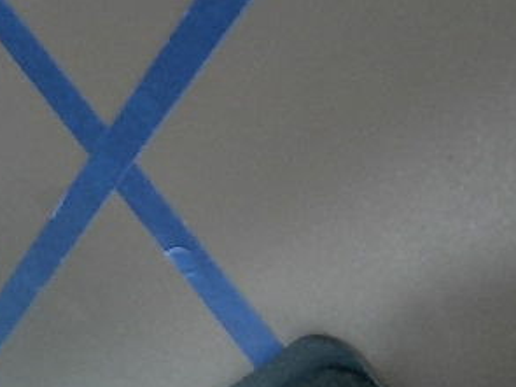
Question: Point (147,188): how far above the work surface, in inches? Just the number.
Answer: 0.0

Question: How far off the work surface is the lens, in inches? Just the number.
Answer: 5.4

